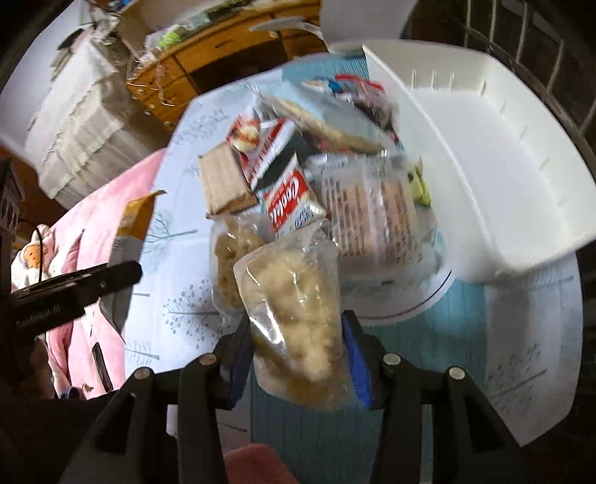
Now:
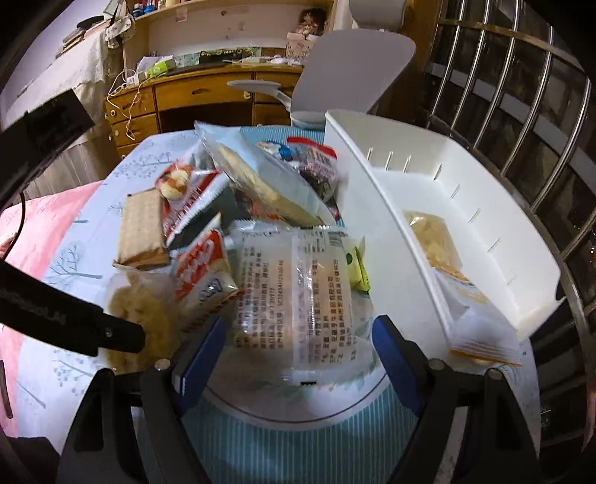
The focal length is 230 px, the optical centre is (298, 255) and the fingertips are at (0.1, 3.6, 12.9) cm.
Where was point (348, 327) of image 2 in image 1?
[414, 234]
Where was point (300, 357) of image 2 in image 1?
[380, 261]
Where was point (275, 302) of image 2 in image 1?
[356, 219]
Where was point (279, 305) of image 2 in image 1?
[360, 221]
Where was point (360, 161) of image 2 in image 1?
[407, 95]
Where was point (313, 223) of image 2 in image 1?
[376, 149]
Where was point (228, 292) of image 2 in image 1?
[320, 215]
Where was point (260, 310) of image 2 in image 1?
[346, 226]
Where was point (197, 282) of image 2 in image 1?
[290, 213]
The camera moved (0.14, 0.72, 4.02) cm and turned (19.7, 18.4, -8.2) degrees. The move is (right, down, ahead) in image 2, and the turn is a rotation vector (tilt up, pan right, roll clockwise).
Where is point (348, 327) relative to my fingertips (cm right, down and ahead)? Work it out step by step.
Same point in image 1: (414, 234)
Lens distortion: too large to triangulate
Depth by eye ≈ 13.4 cm
Right of the camera ≈ 3.0 cm
Down from the camera ≈ 4.4 cm
From the fingertips = (right, down, depth) - fingertips = (3.0, 4.4, 13.4) - (0.1, 3.6, 12.9) = (2.9, 0.8, 0.5) cm
Is that point where the fingertips would close? maybe
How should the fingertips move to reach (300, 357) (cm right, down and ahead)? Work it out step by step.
Same point in image 1: (380, 261)
Lens distortion: too large to triangulate
Depth by eye ≈ 12.9 cm
Right of the camera ≈ 0.1 cm
Down from the camera ≈ 6.1 cm
From the fingertips = (right, down, depth) - fingertips = (0.1, 6.1, 12.9) - (0.1, 3.6, 12.9) = (0.0, 2.5, 0.0) cm
Is that point where the fingertips would close? no
